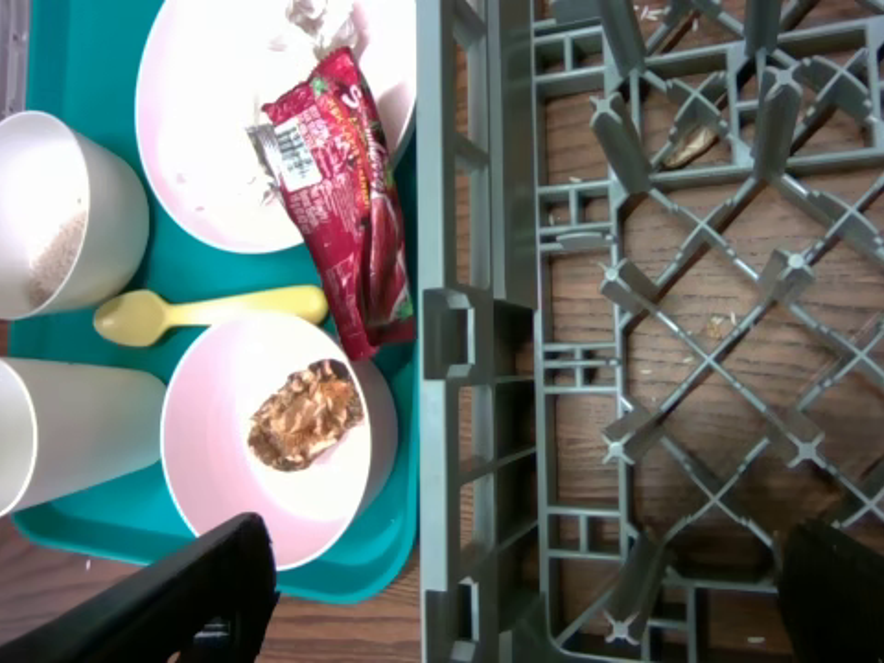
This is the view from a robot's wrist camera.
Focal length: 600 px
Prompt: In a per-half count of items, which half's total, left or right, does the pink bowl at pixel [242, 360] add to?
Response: Left.

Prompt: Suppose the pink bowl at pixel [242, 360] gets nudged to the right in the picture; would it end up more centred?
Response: Yes.

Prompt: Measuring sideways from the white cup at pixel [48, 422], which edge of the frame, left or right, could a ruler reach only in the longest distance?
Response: Right.

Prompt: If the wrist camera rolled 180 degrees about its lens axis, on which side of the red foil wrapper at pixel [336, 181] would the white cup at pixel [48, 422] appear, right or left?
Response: Right.

